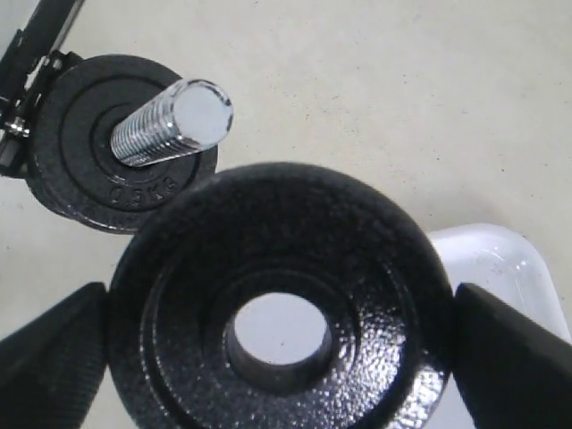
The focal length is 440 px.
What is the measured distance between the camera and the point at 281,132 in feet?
1.15

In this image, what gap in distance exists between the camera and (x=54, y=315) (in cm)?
8.9

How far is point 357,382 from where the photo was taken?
0.07 m

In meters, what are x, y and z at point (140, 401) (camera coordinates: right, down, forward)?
(-0.036, 0.051, 0.111)

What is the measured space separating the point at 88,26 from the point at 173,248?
1.657 feet

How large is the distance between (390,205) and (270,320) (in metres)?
0.04

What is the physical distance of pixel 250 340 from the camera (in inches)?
3.39

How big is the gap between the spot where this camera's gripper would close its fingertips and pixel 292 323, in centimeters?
2.8

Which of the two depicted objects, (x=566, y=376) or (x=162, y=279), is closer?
(x=566, y=376)

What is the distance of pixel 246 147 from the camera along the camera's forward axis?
360 millimetres

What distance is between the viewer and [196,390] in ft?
0.23

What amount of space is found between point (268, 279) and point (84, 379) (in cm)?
4.4

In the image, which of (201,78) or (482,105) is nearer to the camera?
(482,105)

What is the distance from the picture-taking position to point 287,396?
108 mm

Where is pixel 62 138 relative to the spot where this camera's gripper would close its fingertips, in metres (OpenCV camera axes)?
(-0.092, -0.056, 0.065)

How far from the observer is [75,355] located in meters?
0.09

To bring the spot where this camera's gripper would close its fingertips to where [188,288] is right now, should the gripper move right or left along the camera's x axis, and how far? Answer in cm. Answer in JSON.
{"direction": "left", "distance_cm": 2.3}

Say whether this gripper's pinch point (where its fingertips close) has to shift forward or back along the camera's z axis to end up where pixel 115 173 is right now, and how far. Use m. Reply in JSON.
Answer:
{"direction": "forward", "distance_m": 0.070}

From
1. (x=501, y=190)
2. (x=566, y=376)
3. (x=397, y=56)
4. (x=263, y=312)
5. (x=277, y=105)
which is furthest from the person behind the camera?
(x=277, y=105)

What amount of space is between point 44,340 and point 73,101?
0.440ft

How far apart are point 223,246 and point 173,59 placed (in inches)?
14.63

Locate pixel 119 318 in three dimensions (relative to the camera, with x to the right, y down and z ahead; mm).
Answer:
(-40, 30, 107)

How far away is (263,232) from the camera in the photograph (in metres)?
0.10

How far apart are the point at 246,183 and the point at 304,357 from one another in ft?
0.13

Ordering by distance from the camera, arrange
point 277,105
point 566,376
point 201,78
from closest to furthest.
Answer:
point 566,376 < point 277,105 < point 201,78

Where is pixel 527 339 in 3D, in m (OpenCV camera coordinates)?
(0.044, 0.026, 0.081)

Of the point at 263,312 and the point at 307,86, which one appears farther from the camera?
the point at 307,86
